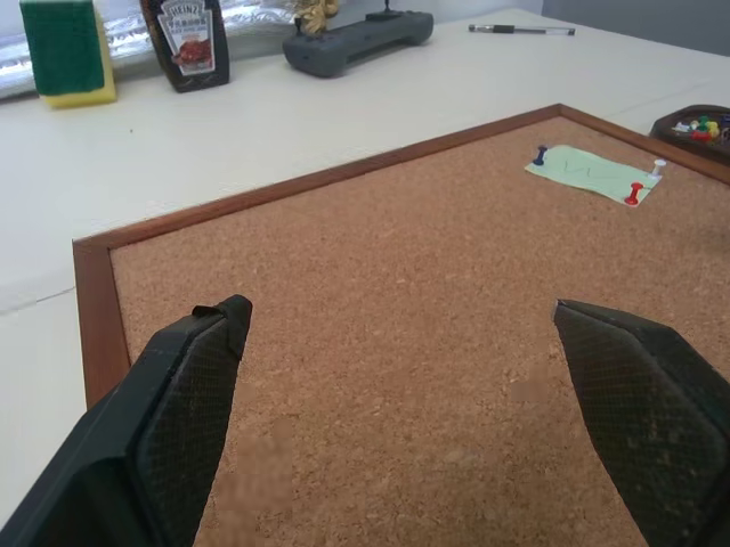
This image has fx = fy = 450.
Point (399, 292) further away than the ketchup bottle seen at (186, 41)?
No

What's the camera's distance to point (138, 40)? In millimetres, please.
About 501 mm

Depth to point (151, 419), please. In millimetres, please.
About 61 mm

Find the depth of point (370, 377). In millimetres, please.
About 183 mm

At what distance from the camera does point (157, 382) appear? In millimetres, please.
About 66 mm

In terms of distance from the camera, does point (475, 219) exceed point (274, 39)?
No

